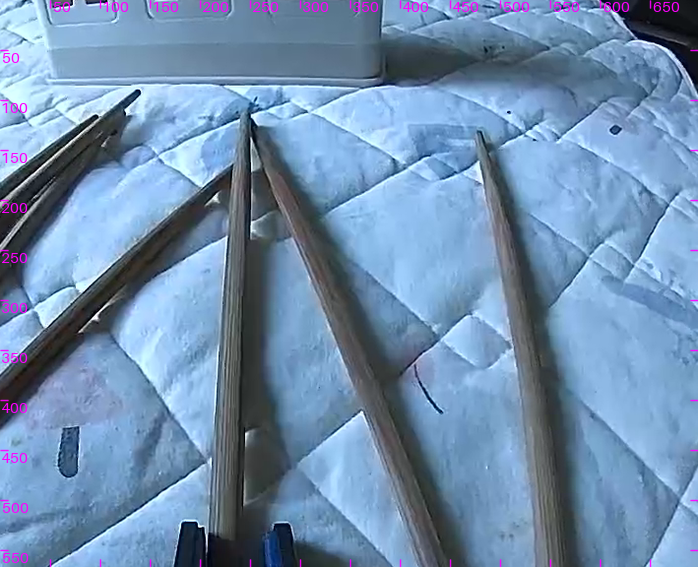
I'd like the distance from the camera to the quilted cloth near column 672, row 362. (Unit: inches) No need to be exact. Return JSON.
{"result_in": 7}
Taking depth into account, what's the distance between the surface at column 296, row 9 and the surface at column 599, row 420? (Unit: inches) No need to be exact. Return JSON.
{"result_in": 9}
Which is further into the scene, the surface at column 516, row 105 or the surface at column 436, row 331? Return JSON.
{"result": "surface at column 516, row 105"}
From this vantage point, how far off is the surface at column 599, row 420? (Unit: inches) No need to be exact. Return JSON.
{"result_in": 6}
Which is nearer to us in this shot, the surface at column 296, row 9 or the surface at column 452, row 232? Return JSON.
{"result": "surface at column 452, row 232"}
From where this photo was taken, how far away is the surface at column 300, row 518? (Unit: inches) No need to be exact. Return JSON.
{"result_in": 5}
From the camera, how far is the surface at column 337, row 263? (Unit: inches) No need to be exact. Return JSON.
{"result_in": 8}
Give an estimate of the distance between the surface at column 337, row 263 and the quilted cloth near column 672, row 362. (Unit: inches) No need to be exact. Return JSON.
{"result_in": 4}
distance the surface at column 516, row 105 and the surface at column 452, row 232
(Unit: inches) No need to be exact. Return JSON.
{"result_in": 5}
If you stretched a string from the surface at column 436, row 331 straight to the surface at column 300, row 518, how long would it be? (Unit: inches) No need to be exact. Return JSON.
{"result_in": 3}
